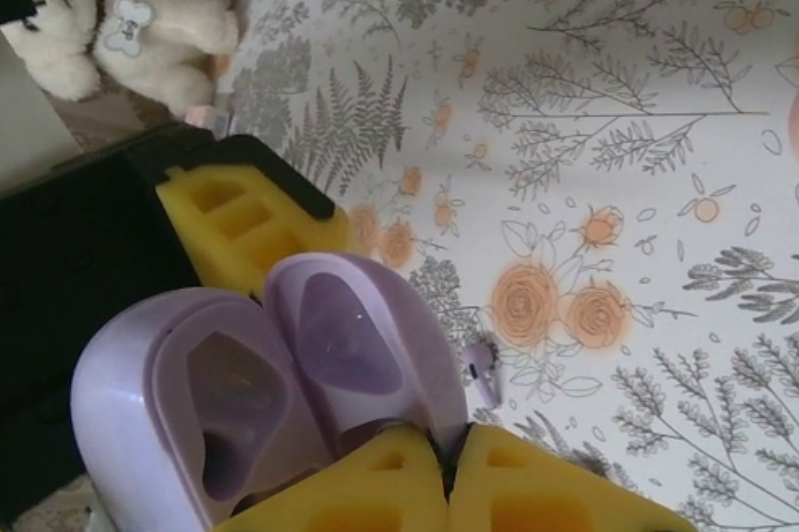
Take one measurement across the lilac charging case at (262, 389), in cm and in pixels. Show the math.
Physical size ≈ 4.9 cm
Edge pixels: (88, 471), (430, 311)
Size in the image = √((430 - 88)² + (471 - 311)²) = 378 px
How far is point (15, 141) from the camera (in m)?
0.138
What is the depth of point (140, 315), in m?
0.080
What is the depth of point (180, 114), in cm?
64.1
